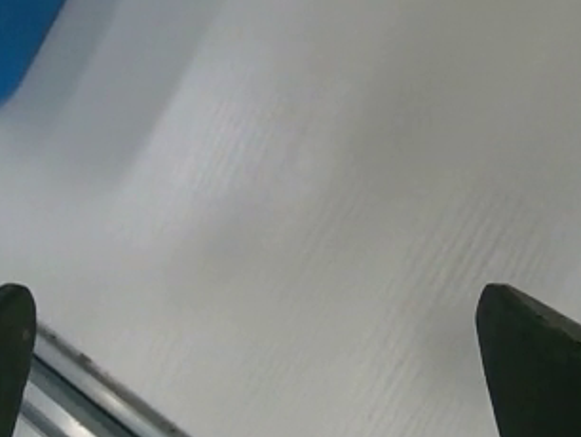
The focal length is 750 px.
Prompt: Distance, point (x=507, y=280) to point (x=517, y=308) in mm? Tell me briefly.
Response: Approximately 186 mm.

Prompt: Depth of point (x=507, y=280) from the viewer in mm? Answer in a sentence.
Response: Its depth is about 309 mm.

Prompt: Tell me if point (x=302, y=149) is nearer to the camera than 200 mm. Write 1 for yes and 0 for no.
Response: 0

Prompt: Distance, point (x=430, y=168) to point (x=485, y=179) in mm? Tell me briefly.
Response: Somewhere around 24 mm.

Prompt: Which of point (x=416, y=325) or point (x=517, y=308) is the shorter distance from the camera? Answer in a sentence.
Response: I'd say point (x=517, y=308).

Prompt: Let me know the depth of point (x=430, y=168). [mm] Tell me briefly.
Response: Close to 325 mm.

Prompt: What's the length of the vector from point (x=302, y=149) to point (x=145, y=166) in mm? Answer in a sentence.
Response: They're about 86 mm apart.

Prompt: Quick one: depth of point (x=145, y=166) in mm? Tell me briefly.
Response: Around 378 mm.

